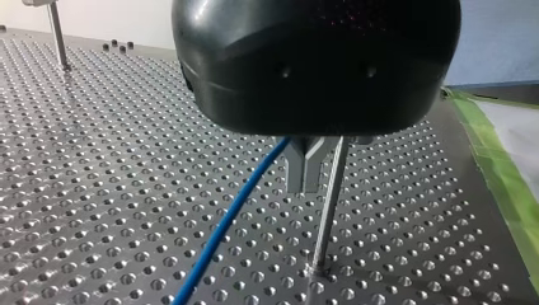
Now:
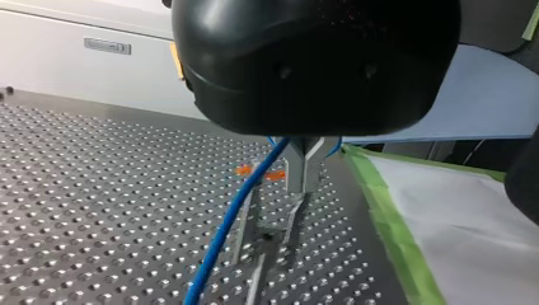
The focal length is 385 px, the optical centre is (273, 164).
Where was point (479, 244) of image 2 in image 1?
out of view
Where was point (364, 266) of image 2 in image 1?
[458, 191]
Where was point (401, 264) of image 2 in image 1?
[501, 193]
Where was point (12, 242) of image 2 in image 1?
[133, 151]
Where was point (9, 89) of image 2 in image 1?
[130, 44]
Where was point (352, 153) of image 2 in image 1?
[455, 96]
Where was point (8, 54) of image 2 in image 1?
[128, 24]
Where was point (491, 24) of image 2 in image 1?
out of view
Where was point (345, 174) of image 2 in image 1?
[443, 114]
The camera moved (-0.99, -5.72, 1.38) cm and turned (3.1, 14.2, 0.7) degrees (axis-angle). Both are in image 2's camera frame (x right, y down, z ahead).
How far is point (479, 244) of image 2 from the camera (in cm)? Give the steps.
Match in image 1: out of view, so can't triangulate
Depth: about 49.5 cm
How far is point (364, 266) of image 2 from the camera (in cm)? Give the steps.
Match in image 1: (458, 191)
Lens distortion: small
Corrected for the turn = (458, 191) rotated by (-3.1, -14.2, -0.7) degrees = (352, 208)
Shift in y = 208 - 266 = -58 px
Pixels from centre = 208 - 164 = 44 px
Depth = (focal length * move down - pixels from centre * move ahead) / shift = (385 * (-5.72) - 44 * 1.38) / (-58) = (-2202.2 - 60.72) / (-58) = -2262.92 / (-58) = 39.0 cm
